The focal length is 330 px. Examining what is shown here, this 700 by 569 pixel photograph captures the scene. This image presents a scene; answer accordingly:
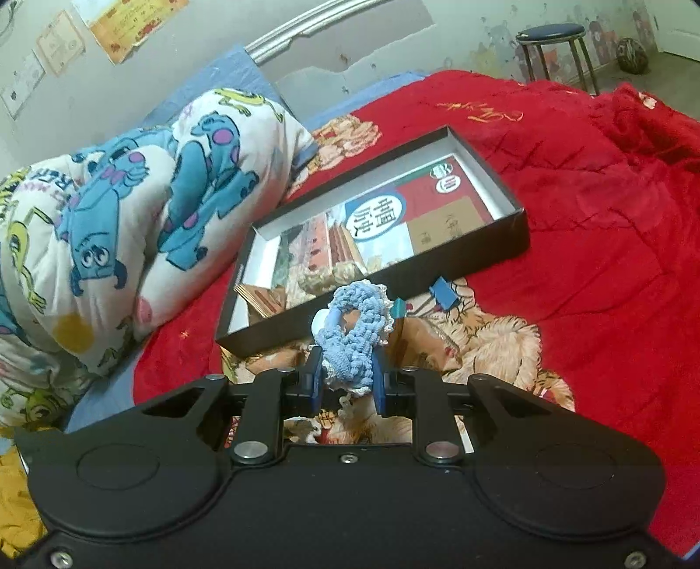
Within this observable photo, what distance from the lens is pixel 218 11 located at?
0.832 metres

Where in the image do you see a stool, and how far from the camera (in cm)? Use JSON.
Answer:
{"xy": [553, 38], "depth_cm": 74.8}

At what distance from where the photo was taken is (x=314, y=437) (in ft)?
0.774

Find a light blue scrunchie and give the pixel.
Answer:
(354, 324)

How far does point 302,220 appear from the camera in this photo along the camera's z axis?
0.464 m

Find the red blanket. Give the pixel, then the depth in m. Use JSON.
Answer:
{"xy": [613, 262], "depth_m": 0.184}

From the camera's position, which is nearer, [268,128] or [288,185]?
[268,128]

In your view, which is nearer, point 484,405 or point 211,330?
point 484,405

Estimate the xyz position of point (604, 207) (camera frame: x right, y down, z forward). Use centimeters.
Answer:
(22.6, -6.1, 21.8)

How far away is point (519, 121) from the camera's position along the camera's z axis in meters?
0.373

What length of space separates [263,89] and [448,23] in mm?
823

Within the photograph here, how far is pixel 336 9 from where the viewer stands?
0.930 m

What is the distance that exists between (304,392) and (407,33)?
1400 mm

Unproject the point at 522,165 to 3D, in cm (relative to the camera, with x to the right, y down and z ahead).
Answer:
(19.0, -12.1, 30.7)

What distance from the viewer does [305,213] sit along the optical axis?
46.1cm

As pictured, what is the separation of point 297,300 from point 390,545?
32.6 cm

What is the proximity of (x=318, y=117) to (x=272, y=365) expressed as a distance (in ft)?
2.936

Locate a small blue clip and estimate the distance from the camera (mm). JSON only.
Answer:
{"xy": [444, 295], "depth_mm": 257}

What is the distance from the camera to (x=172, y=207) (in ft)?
1.574

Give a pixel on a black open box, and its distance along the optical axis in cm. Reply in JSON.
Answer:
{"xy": [520, 231], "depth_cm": 23.4}

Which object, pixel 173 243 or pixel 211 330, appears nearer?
pixel 211 330

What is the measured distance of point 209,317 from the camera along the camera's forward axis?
435 millimetres

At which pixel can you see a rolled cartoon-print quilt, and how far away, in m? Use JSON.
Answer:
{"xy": [122, 218], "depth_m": 0.434}
